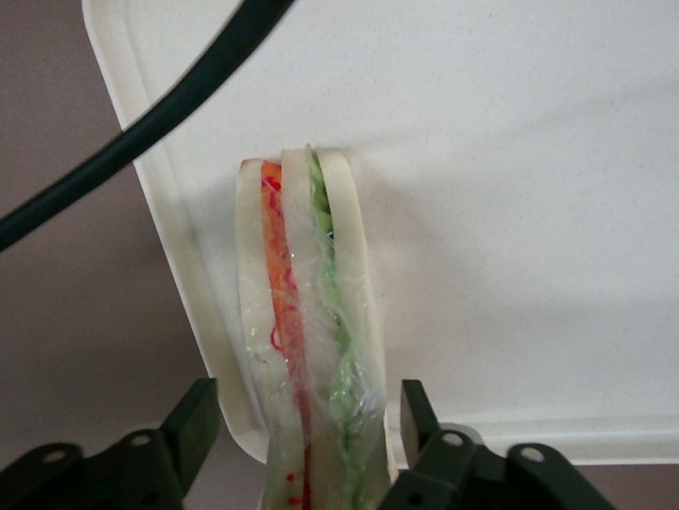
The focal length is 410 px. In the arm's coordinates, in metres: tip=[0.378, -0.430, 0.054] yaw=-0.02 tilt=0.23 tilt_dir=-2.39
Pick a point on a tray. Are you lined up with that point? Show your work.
Tray: pixel (505, 132)
Where the gripper would land: (311, 392)
Error right in the picture ≈ 0.073 m
Error up in the picture ≈ 0.096 m
Picture right, in the arm's axes = (cos(yaw), sin(yaw)) = (cos(-0.02), sin(-0.02)) = (1.000, -0.020)
Picture up, in the arm's axes = (-sin(yaw), cos(yaw)) = (0.020, 1.000)
Move = error right × picture right + error up × picture up = 0.073 × (1.000, -0.020) + 0.096 × (0.020, 1.000) = (0.075, 0.095) m
New position = tip + move = (0.378, -0.430) + (0.075, 0.095) = (0.453, -0.335) m
Distance to move = √(0.075² + 0.095²) = 0.121 m
Lined up (within 0.02 m)? 0.121 ≥ 0.02, so no
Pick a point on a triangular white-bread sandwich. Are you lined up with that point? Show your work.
Triangular white-bread sandwich: pixel (314, 351)
Where the gripper would land: (311, 392)
Error right in the picture ≈ 0.004 m
Error up in the picture ≈ 0.026 m
Picture right, in the arm's axes = (cos(yaw), sin(yaw)) = (cos(-0.02), sin(-0.02)) = (1.000, -0.020)
Picture up, in the arm's axes = (-sin(yaw), cos(yaw)) = (0.020, 1.000)
Move = error right × picture right + error up × picture up = 0.004 × (1.000, -0.020) + 0.026 × (0.020, 1.000) = (0.005, 0.026) m
New position = tip + move = (0.378, -0.430) + (0.005, 0.026) = (0.383, -0.404) m
Distance to move = √(0.005² + 0.026²) = 0.026 m
Lined up (within 0.02 m)? 0.026 ≥ 0.02, so no
